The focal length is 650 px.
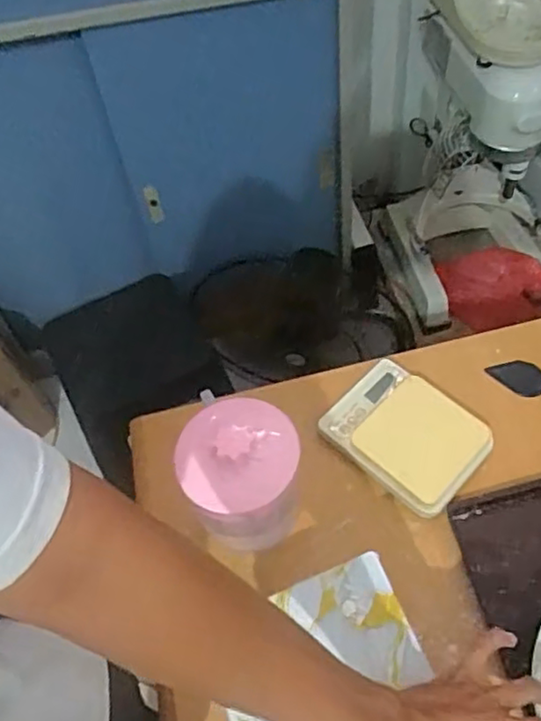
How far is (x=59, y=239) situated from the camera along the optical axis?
1.39 metres

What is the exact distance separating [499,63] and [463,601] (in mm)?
1058

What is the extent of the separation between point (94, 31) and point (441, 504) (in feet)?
2.98

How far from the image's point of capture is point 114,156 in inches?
51.26

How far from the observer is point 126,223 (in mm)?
1412

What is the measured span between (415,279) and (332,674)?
136.1 cm

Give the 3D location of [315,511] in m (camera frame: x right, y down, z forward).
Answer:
(0.053, 0.173, 0.762)

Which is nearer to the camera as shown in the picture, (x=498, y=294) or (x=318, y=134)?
(x=318, y=134)

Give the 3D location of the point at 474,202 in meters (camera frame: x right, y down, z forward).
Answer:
(0.563, -0.435, 1.728)

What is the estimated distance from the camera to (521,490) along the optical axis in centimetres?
74.0

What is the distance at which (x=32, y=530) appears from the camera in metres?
0.29

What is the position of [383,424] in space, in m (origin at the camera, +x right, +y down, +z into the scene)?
(0.136, 0.076, 0.779)

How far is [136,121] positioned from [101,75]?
0.431ft

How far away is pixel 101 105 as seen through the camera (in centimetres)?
119.8

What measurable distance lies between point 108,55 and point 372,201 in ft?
3.45

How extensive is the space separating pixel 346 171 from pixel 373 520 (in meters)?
1.39

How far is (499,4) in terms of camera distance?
1.28 meters

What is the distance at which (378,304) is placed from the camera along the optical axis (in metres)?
1.73

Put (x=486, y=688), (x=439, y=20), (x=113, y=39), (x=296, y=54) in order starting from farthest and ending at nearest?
1. (x=439, y=20)
2. (x=296, y=54)
3. (x=113, y=39)
4. (x=486, y=688)

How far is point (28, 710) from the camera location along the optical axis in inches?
17.91

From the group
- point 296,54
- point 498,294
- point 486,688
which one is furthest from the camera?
point 498,294

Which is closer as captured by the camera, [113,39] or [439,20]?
[113,39]

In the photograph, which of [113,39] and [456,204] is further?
[456,204]
